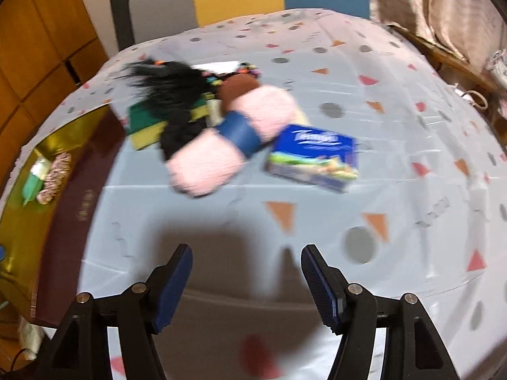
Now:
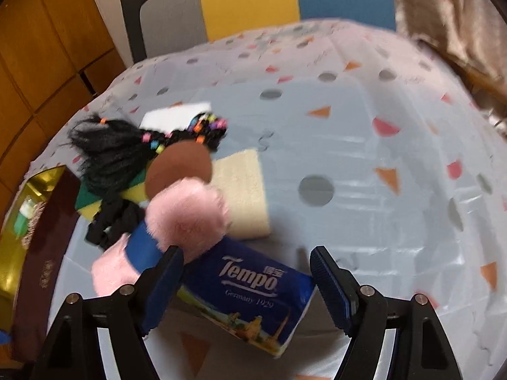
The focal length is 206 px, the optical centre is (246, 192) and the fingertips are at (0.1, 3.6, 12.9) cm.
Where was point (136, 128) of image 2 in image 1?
[193, 67]
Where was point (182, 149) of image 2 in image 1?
[241, 78]
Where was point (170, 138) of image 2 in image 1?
[222, 76]
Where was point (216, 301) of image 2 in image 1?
[301, 152]
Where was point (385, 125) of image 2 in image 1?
[368, 79]
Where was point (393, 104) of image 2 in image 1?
[372, 67]
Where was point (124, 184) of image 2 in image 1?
[185, 107]
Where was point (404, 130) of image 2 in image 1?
[381, 82]
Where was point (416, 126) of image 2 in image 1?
[390, 80]
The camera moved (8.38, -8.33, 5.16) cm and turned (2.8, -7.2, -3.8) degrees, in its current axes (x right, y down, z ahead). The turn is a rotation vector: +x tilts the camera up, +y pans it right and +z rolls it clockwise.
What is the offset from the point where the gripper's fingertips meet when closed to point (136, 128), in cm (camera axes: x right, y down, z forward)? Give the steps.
In image 1: (193, 67)
Lens distortion: too large to triangulate
Depth by eye ≈ 18.0 cm
Right of the camera ≈ -11.1 cm
Down from the camera ≈ -6.6 cm
From the fingertips = (right, down, depth) − fingertips = (-11.1, -6.6, 18.0) − (0.1, 3.6, 12.9) = (-11.2, -10.2, 5.1) cm
Between the fingers? no
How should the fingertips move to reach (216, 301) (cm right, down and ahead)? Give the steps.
In image 1: (301, 152)
Lens distortion: too large to triangulate
Depth by eye ≈ 10.6 cm
Right of the camera ≈ -1.7 cm
Down from the camera ≈ 6.2 cm
From the fingertips = (right, down, depth) − fingertips = (-1.7, 6.2, 10.6) − (0.1, 3.6, 12.9) = (-1.8, 2.6, -2.3) cm
Between the fingers? no
